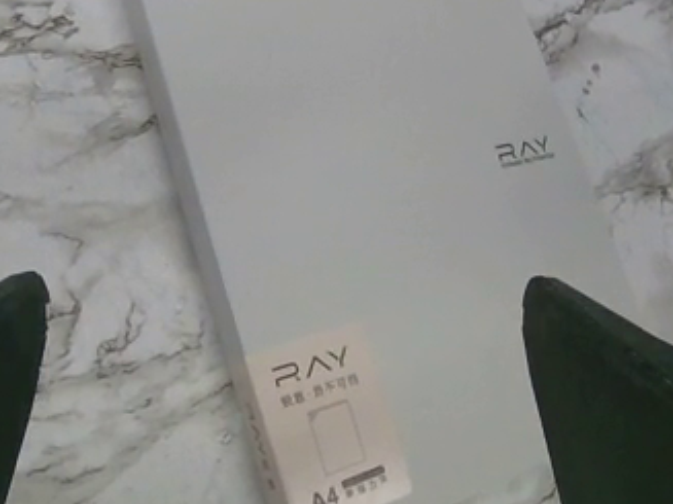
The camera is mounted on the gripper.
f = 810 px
From the camera's point of view, is the spot at <118, 484> or the spot at <501, 182> farther away? The spot at <501, 182>
Given the spot at <447, 11> and the spot at <89, 307>, return the one farther from the camera. The spot at <447, 11>
When you look at this picture and think about how far things are from the camera, which would you say is nearer, the spot at <604, 157> or the spot at <352, 161>? The spot at <352, 161>
What's the distance from my viewpoint to the spot at <671, 147>? ~50.9 cm
How far is the spot at <501, 182> located from the spot at <447, 11>? ~10.4 cm
